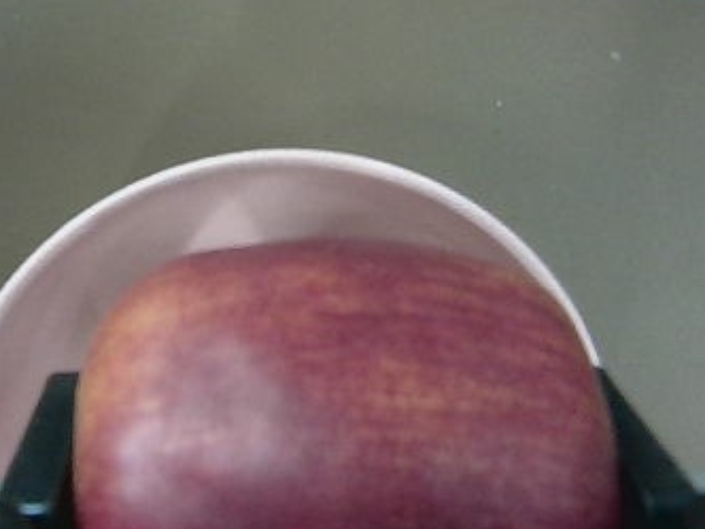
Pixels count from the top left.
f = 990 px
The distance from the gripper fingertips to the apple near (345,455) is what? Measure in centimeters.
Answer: 4.9
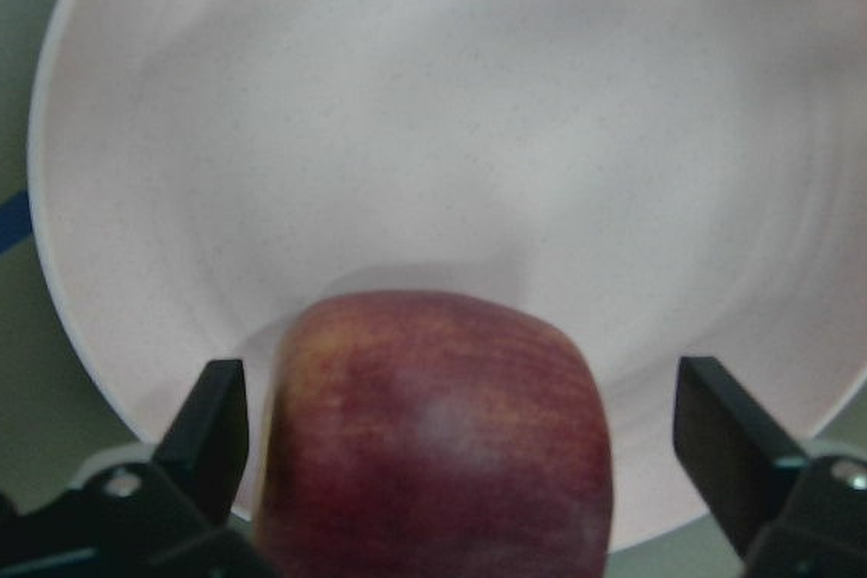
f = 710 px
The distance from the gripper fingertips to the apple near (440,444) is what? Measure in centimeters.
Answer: 4.4
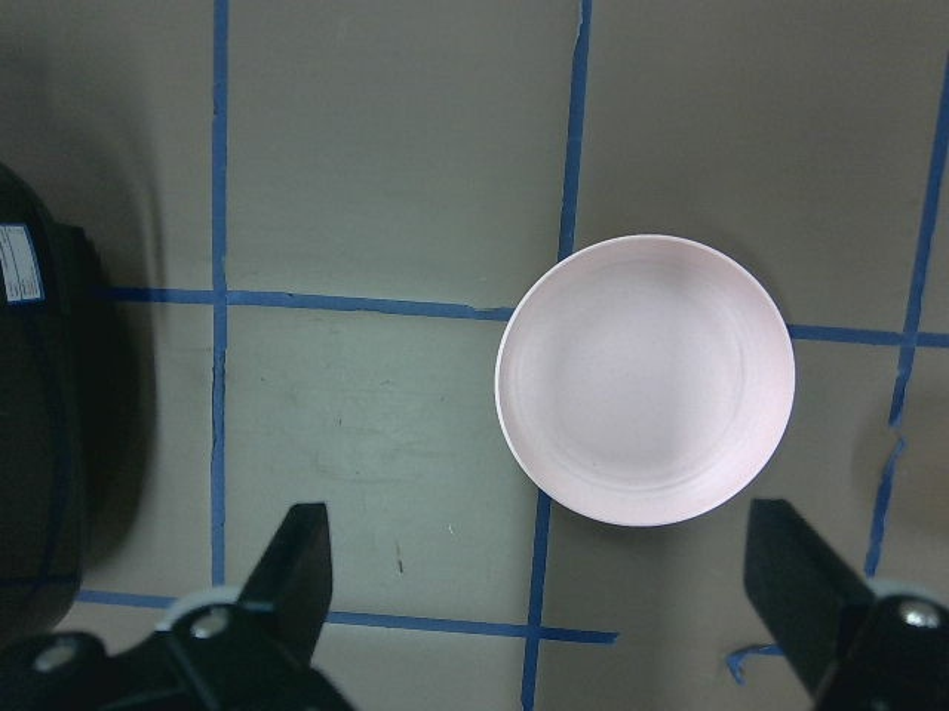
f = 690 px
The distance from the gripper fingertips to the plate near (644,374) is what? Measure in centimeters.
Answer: 33.0
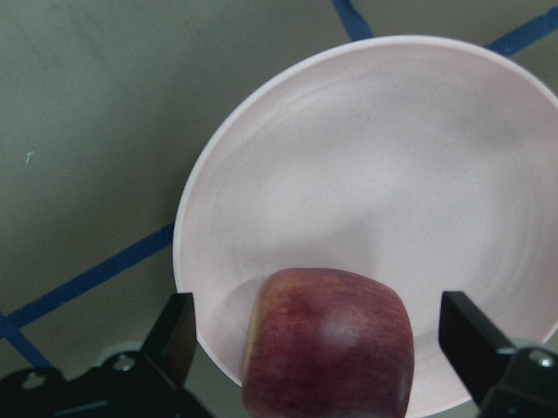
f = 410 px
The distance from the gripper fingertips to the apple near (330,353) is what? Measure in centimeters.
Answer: 1.8
